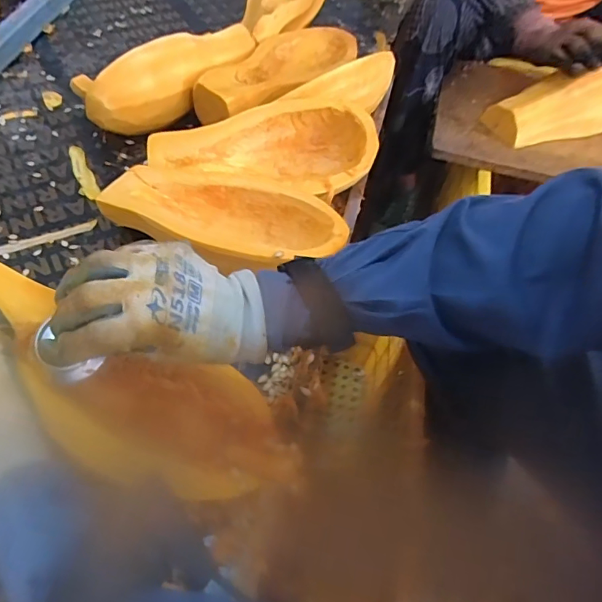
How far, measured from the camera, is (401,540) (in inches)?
28.52

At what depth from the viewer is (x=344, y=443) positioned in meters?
0.813

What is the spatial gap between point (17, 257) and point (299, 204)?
377 millimetres

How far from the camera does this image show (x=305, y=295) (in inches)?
13.06

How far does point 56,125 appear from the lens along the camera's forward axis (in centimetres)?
77.2

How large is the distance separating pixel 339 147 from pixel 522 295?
0.467 m

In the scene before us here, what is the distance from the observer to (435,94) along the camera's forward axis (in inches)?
37.86

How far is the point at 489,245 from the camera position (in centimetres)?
32.8

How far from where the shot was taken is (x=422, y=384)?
21.89 inches

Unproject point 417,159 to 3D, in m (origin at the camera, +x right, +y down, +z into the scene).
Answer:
(0.234, -0.291, 1.060)

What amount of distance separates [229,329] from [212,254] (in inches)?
9.16

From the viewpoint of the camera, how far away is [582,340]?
12.42 inches

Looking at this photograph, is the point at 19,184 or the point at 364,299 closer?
the point at 364,299

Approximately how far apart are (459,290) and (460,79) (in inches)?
32.31

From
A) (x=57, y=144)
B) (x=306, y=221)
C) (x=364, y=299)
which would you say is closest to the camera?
(x=364, y=299)

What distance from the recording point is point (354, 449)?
0.805m

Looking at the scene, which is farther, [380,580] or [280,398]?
[380,580]

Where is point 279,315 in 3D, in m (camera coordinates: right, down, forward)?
(-0.018, 0.012, 0.333)

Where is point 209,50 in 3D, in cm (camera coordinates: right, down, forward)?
(-15.4, -39.9, 77.4)

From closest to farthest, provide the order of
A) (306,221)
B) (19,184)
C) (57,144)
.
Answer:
1. (306,221)
2. (19,184)
3. (57,144)

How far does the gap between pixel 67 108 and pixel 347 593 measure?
3.061 feet

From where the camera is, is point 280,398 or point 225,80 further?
point 225,80

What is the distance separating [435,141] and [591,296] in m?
0.618
